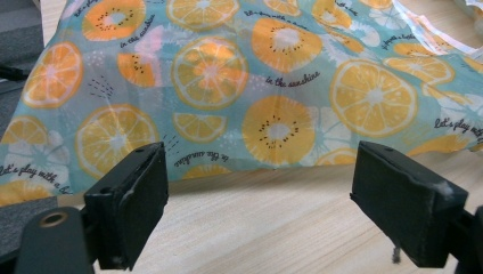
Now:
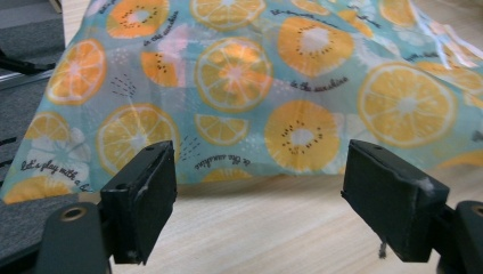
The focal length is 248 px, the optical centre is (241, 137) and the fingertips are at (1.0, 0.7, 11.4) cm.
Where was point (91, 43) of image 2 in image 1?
[67, 47]
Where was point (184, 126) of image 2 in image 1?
[163, 125]
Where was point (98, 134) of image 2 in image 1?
[77, 136]
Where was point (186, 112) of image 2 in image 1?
[164, 111]
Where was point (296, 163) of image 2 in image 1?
[274, 157]
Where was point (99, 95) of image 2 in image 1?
[77, 97]
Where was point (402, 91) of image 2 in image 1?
[369, 84]
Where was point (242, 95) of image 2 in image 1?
[218, 92]
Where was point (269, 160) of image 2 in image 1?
[247, 155]
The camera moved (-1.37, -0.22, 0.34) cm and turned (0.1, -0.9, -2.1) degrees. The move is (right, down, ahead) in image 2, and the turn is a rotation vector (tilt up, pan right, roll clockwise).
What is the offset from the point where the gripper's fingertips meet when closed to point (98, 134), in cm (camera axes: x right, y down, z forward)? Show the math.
In image 1: (77, 136)
Lens distortion: small, but there's too little parallax to triangulate reliably
Estimated depth ≈ 16.4 cm
Right of the camera = (x - centre x) · depth / focal length = (98 - 241) · 16.4 / 248 = -9.5 cm
Down from the camera = (y - centre y) · depth / focal length = (134 - 137) · 16.4 / 248 = -0.2 cm
Offset = (right, down, depth) - fingertips = (-9.5, -0.2, 16.4) - (1.0, 0.7, 11.4) = (-10.5, -0.9, 5.0) cm
Between the fingers? no
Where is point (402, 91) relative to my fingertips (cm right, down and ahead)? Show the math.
In image 1: (369, 84)
Lens distortion: small
Corrected for the turn = (369, 84) rotated by (-0.1, 0.9, 2.1) degrees = (376, 89)
Disparity in x = 376 - 402 = -26 px
Pixels from centre = 376 - 241 = 135 px
Depth = (focal length · move right - pixels from centre · move ahead) / disparity = (248 · (-1.37) - 135 · 0.34) / (-26) = (-339.76 - 45.9) / (-26) = -385.66 / (-26) = 14.8 cm
Right of the camera = (x - centre x) · depth / focal length = (402 - 241) · 14.8 / 248 = 9.6 cm
Down from the camera = (y - centre y) · depth / focal length = (91 - 137) · 14.8 / 248 = -2.7 cm
Offset = (right, down, depth) - fingertips = (9.6, -2.7, 14.8) - (1.0, 0.7, 11.4) = (8.6, -3.4, 3.4) cm
Between the fingers? no
